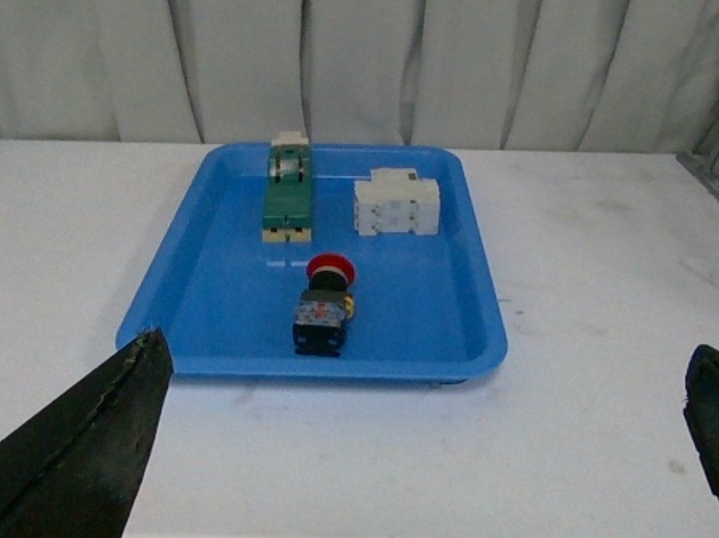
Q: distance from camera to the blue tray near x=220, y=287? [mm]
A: around 529 mm
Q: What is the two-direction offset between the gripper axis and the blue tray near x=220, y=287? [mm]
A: 124 mm left and 254 mm down
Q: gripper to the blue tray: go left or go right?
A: left
